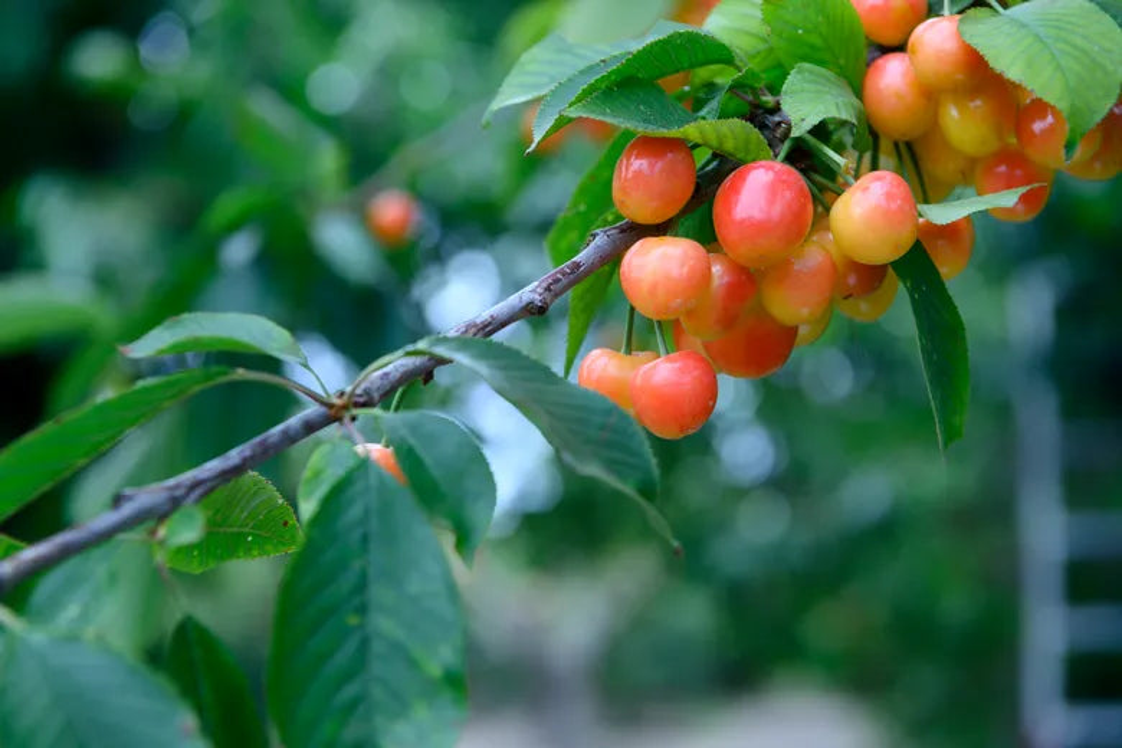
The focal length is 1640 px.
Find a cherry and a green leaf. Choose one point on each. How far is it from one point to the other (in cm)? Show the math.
Cherry: pixel (763, 213), depth ≈ 36.4 cm
Green leaf: pixel (566, 417), depth ≈ 33.7 cm
Gap in the image plane ≈ 6.2 cm
Depth gap = 36.4 - 33.7 = 2.7 cm
Straight-line distance = √(gap in the image plane² + depth gap²) = √(6.2² + 2.7²) = 6.8 cm
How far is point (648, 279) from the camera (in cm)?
36.7
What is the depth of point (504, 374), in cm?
33.9
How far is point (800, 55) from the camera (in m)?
0.399
